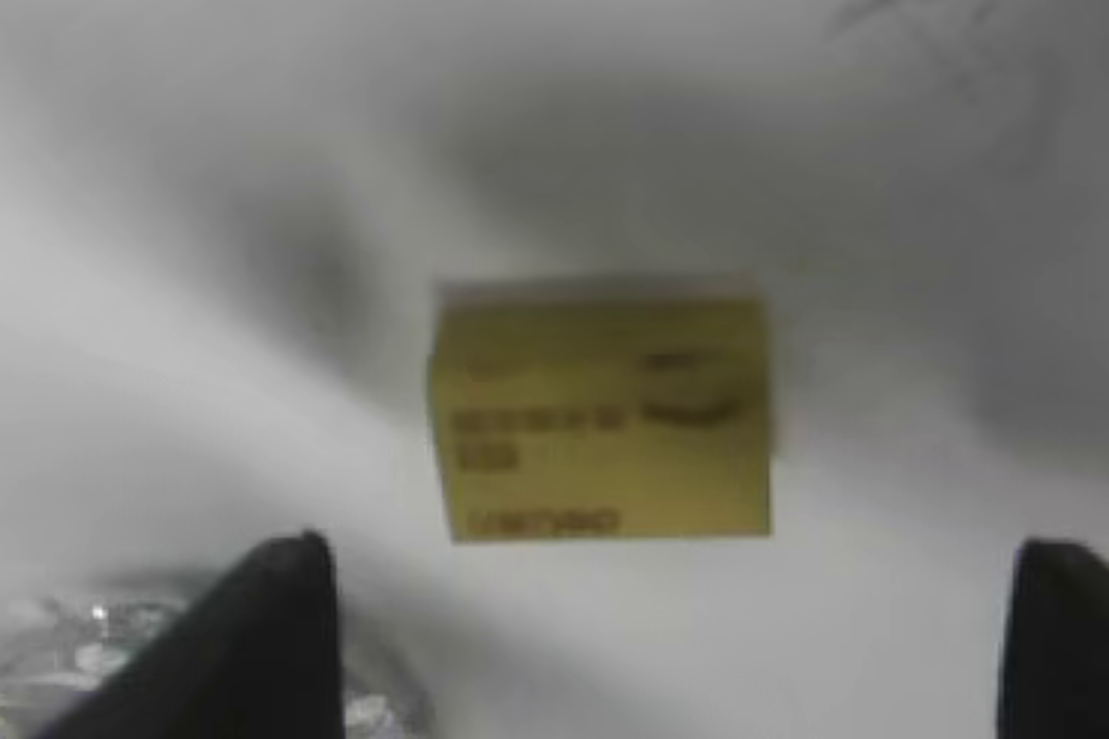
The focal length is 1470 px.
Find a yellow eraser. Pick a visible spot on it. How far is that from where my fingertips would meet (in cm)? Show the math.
Where the fingertips would meet: at (665, 687), depth ≈ 12.0 cm
Yellow eraser: at (605, 413), depth ≈ 14.0 cm
Forward = object depth − fingertip depth = 14.0 − 12.0 = 2.0 cm
Right of the fingertips ≈ -0.5 cm
Down from the fingertips ≈ -2.0 cm
Total distance = √(forward² + right² + down²) = √(2.0² + (-0.5)² + (-2.0)²) = 2.9 cm
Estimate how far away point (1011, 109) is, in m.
0.134
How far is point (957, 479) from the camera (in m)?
0.155
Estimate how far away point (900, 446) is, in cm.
15.3
